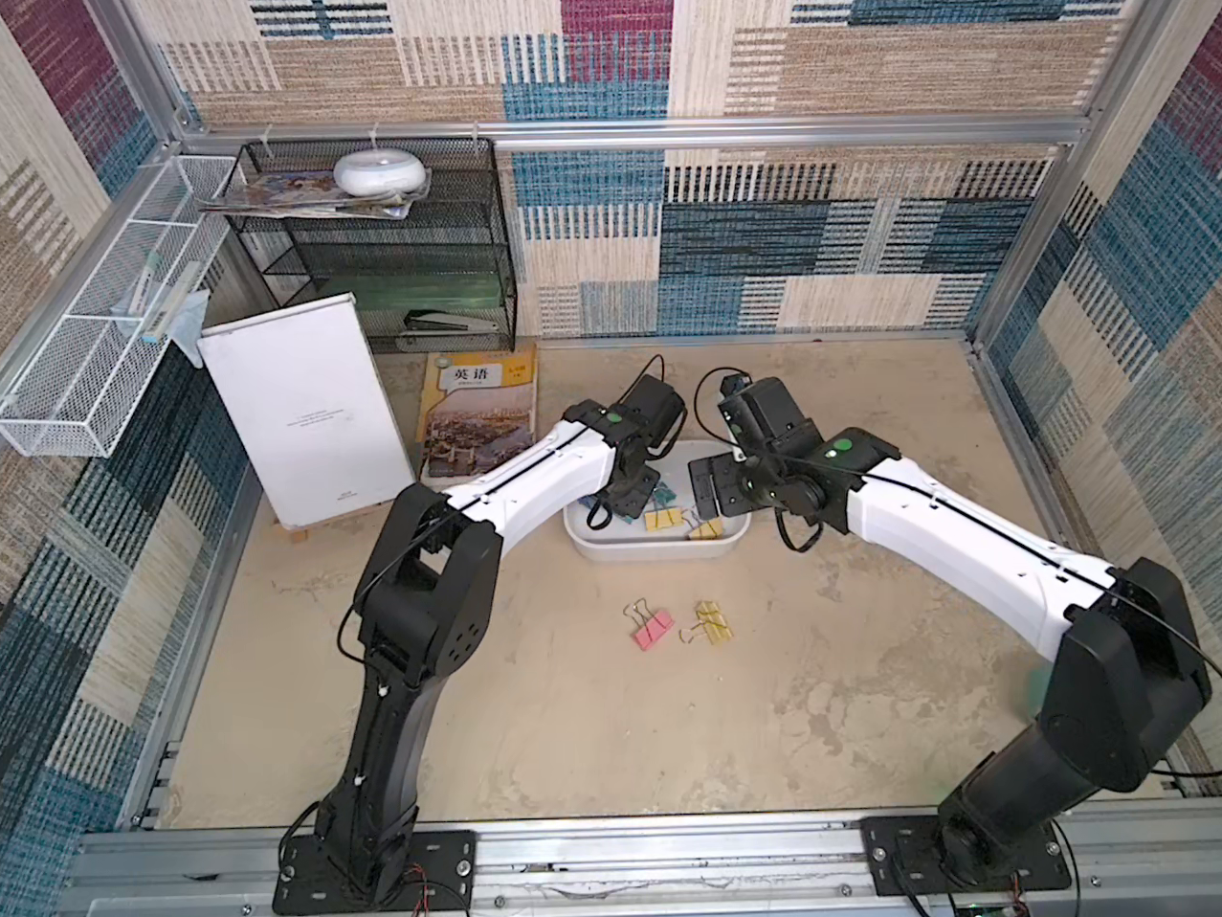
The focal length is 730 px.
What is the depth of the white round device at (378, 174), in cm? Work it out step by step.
Real size ≈ 11.1 cm
Endpoints: (333, 174), (424, 174)
Size in the image = 424 - 333 = 91 px
Distance = focal length · real size / size in the image = 730 · 11.1 / 91 = 89.0 cm
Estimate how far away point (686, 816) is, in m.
0.787
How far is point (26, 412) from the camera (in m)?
0.669
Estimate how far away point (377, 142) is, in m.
0.937
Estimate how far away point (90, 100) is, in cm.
80.8
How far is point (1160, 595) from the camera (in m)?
0.454
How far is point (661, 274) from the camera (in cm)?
117.5
